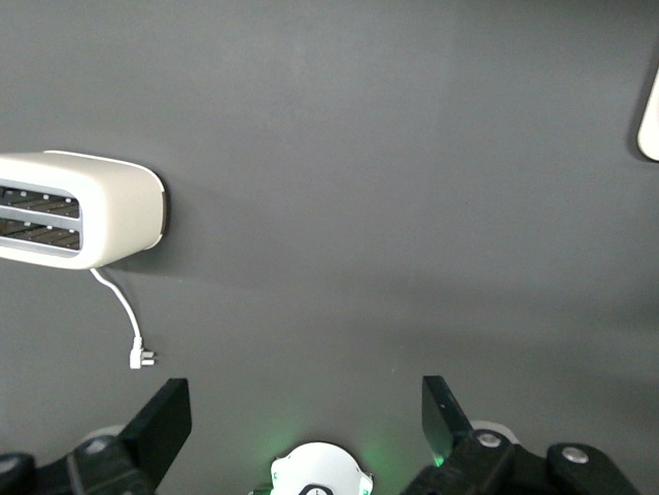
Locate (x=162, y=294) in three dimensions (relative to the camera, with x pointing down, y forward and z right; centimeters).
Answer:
(7.3, 68.0, -29.2)

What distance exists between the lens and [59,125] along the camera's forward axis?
0.627 meters

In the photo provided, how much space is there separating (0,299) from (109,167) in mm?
381

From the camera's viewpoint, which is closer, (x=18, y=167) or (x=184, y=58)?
(x=18, y=167)

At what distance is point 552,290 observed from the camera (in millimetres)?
607

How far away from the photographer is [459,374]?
0.657m

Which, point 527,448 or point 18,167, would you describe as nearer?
point 18,167

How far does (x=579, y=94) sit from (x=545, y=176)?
0.115 meters

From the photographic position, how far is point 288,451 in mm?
731

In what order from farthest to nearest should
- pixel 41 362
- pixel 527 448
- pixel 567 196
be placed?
pixel 41 362
pixel 527 448
pixel 567 196

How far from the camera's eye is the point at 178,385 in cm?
14.1

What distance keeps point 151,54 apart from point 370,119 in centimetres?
33.8

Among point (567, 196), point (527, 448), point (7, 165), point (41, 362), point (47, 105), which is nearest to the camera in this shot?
point (7, 165)

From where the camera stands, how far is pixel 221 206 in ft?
2.072

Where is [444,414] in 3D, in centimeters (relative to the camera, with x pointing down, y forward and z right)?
(4.9, 12.1, 3.4)

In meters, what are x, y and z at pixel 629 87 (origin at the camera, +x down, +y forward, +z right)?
(-0.220, 0.529, 0.397)

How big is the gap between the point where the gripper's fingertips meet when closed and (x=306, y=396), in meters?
0.569

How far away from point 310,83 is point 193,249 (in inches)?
12.58

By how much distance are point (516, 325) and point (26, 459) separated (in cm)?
64.4

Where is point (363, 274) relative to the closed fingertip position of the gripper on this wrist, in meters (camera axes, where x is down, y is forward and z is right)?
(-0.026, 0.469, 0.060)

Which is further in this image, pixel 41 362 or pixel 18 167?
pixel 41 362

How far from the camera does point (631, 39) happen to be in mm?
516

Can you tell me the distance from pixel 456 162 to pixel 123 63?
518 mm

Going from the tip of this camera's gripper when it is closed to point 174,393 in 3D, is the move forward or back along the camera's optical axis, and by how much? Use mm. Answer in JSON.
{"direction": "back", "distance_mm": 26}

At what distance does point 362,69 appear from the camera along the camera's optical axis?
56.1cm

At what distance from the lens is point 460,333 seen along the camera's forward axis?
0.639 metres

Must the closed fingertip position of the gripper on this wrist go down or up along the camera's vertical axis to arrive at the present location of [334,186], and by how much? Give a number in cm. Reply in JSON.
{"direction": "up", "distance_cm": 16.1}
